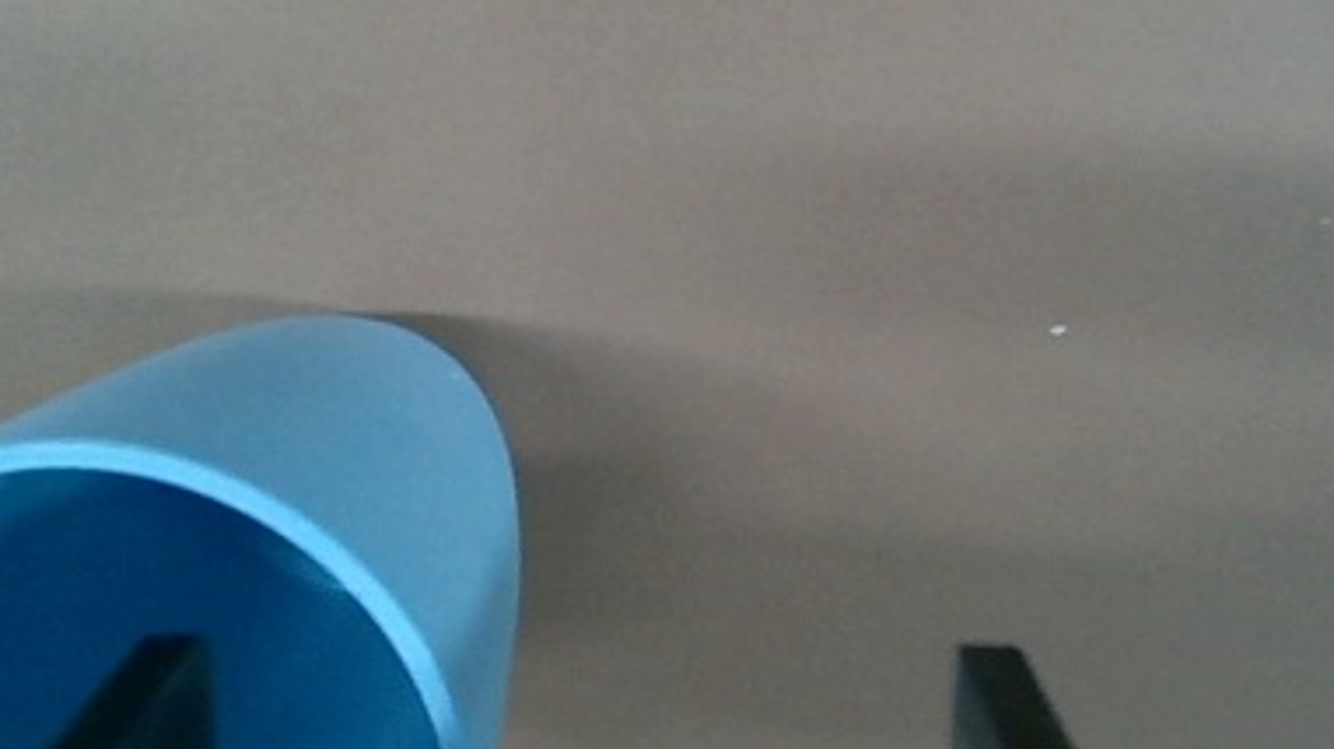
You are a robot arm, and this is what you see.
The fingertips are 3.1 inches off the tabletop.
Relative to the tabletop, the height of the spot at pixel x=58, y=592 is 2.0 inches.
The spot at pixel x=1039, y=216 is 0.0 inches above the tabletop.
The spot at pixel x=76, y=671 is 2.2 inches above the tabletop.
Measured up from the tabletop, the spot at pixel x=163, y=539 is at 0.9 inches.
